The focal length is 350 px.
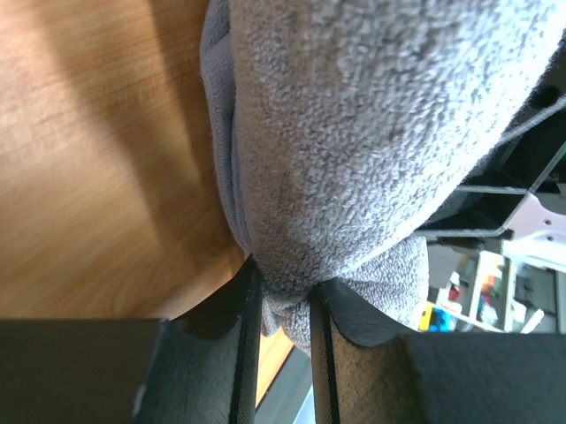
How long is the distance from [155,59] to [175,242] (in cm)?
5.5

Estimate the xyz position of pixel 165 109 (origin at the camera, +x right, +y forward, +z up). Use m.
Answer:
(-0.033, 0.092, 0.028)

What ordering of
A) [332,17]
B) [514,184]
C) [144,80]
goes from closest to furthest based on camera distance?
[332,17] → [144,80] → [514,184]

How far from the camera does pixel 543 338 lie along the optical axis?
1.29 inches

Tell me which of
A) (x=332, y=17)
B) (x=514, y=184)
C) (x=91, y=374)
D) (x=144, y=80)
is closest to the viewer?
(x=91, y=374)

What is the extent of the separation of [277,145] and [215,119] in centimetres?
2.8

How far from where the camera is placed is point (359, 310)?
9.0 cm

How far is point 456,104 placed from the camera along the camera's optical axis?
0.069 meters

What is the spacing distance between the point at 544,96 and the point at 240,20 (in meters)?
0.116

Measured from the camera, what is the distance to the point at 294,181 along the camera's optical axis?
9.0 cm

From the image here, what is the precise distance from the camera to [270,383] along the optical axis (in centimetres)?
25.3

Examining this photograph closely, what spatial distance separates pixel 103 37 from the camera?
72 millimetres

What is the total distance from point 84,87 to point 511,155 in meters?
0.167

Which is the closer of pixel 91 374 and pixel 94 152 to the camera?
pixel 91 374

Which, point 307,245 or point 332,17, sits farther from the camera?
point 307,245

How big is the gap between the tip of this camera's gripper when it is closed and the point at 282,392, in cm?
18.7

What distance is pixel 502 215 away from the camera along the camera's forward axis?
16.4 cm

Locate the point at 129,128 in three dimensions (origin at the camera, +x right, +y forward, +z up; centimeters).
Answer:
(-3.9, 8.4, 2.1)

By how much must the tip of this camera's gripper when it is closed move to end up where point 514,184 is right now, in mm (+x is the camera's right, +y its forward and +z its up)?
(103, 6, 34)

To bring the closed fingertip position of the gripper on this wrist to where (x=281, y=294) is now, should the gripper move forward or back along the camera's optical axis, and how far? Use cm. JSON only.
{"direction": "back", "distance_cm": 2.5}

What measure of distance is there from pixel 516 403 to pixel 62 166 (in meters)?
0.085

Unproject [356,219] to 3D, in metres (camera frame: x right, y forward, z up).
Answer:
(0.018, 0.093, -0.001)

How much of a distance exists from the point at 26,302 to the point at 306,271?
0.239 ft

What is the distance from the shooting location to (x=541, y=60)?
0.067m

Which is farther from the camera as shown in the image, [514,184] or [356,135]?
[514,184]

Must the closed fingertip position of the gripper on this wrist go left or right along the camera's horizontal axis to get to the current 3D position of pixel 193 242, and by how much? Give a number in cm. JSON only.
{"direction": "left", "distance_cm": 3.2}

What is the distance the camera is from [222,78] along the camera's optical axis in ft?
0.324
